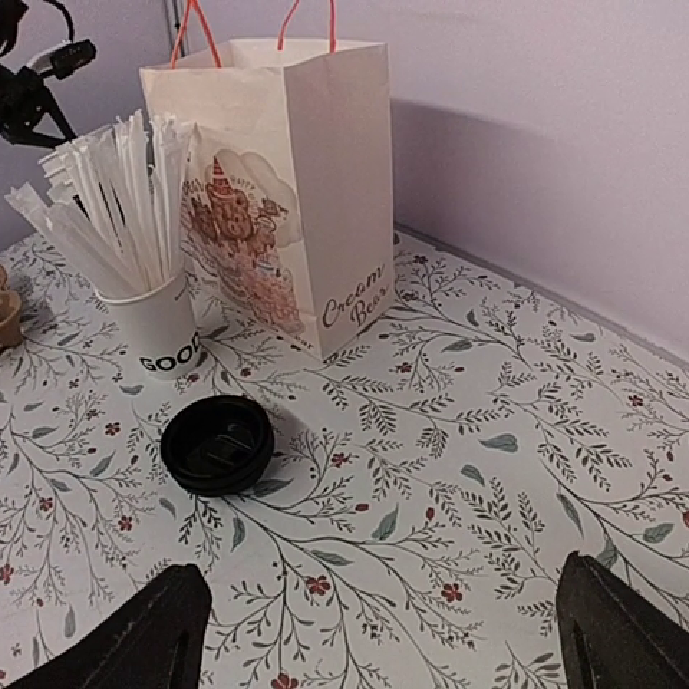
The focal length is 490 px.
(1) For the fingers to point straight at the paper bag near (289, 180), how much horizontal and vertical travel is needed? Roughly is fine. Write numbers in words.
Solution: Six centimetres to the left; five centimetres up
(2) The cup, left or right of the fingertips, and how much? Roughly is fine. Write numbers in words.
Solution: Nineteen centimetres to the left
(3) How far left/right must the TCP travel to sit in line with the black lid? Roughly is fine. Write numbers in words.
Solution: Twelve centimetres to the left
